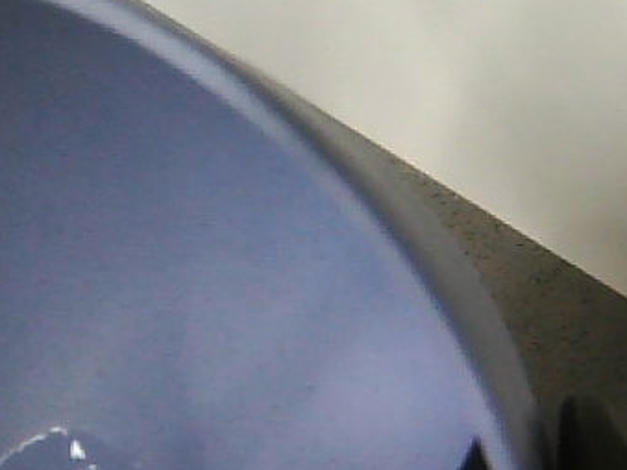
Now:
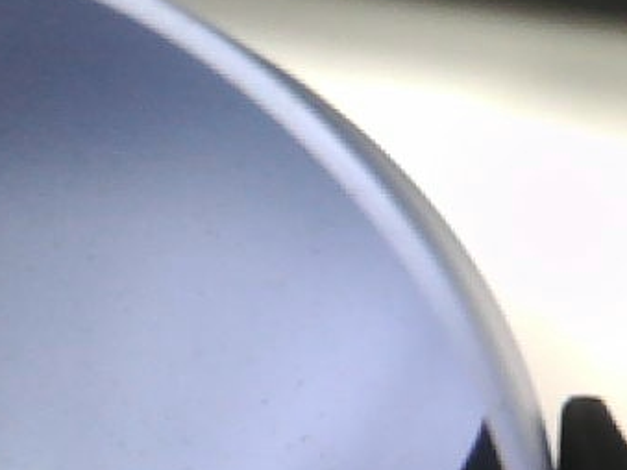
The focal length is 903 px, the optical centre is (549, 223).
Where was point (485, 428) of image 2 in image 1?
on the gripper
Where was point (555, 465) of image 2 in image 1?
on the gripper
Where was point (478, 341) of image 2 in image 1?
moved
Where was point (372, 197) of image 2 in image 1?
moved
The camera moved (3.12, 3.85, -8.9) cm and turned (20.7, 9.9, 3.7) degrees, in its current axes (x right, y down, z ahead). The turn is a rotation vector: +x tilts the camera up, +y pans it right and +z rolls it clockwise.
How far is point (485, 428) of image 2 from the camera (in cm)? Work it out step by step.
In image 1: it moves with the camera, so can't triangulate
Depth ≈ 10.4 cm
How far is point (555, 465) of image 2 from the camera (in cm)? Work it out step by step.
In image 1: it moves with the camera, so can't triangulate
Depth ≈ 10.3 cm
